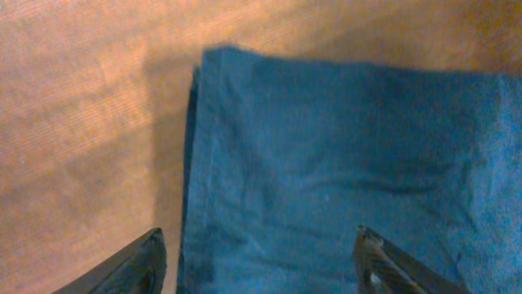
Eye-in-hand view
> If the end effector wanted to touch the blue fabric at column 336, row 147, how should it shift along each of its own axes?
Right by 6.4 centimeters, then down by 2.7 centimeters, then forward by 13.1 centimeters.
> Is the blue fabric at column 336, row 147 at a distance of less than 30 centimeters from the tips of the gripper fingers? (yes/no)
Yes.
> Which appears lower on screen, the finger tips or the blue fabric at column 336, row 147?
The finger tips.
